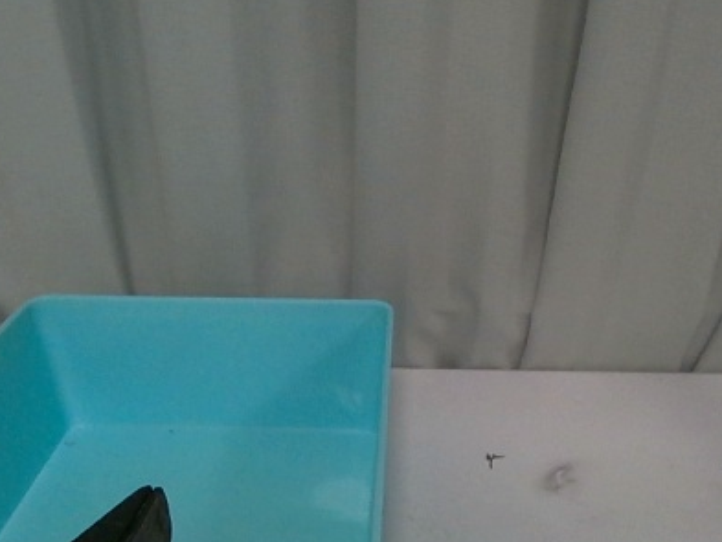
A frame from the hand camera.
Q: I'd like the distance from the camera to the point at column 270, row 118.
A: Roughly 48.0 centimeters
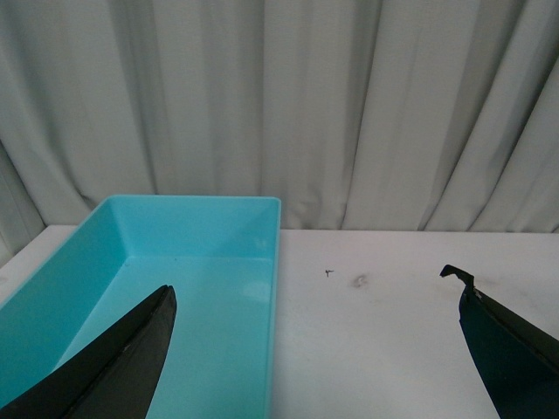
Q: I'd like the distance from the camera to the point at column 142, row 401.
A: Roughly 8.2 centimeters
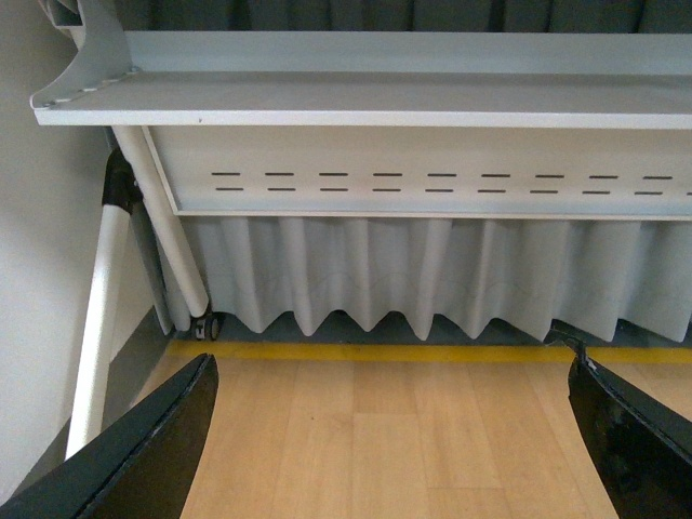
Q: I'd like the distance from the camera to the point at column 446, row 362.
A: Roughly 88.3 centimeters
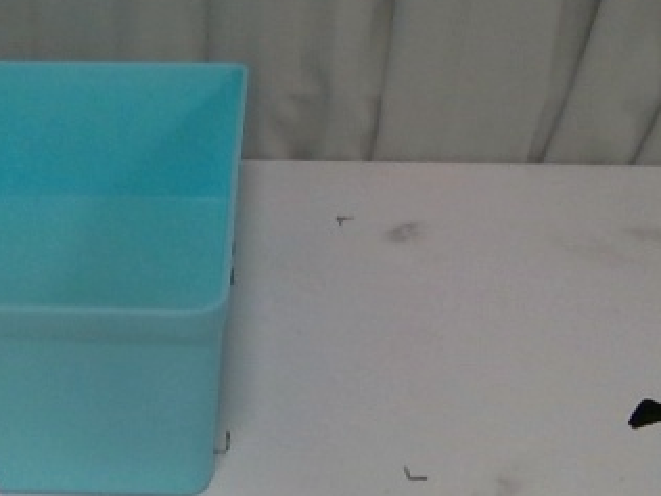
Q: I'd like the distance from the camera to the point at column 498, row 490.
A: Roughly 40.2 centimeters
